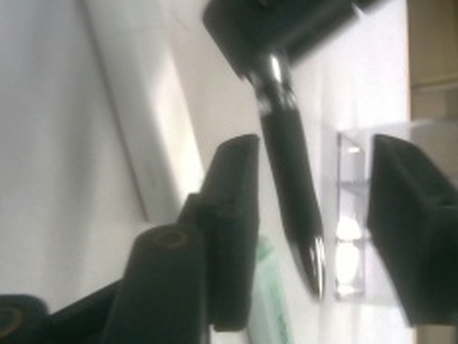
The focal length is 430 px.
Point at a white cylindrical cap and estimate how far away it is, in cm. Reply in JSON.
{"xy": [139, 82], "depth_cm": 14.9}
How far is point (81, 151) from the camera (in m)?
0.15
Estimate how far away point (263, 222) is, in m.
0.24
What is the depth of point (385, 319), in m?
0.39
